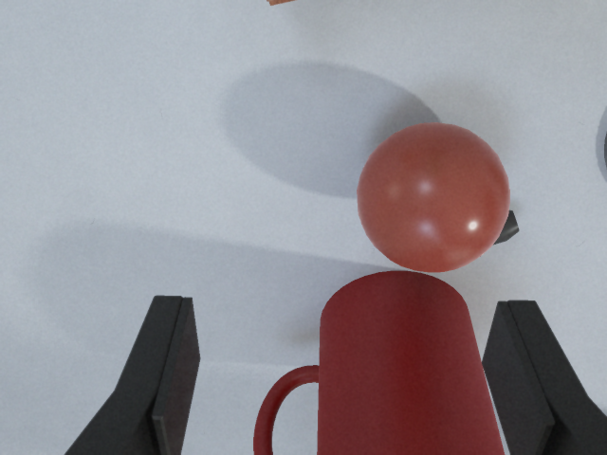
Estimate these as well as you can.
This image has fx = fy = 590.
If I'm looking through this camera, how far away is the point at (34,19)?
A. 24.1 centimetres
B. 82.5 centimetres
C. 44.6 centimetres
A
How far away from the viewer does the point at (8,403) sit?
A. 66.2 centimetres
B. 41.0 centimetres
B
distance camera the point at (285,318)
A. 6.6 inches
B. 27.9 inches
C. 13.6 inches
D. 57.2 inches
C
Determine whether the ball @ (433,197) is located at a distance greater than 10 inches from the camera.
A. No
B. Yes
A
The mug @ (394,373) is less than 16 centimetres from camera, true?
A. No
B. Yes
A
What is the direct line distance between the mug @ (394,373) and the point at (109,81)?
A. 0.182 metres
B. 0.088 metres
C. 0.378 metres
A
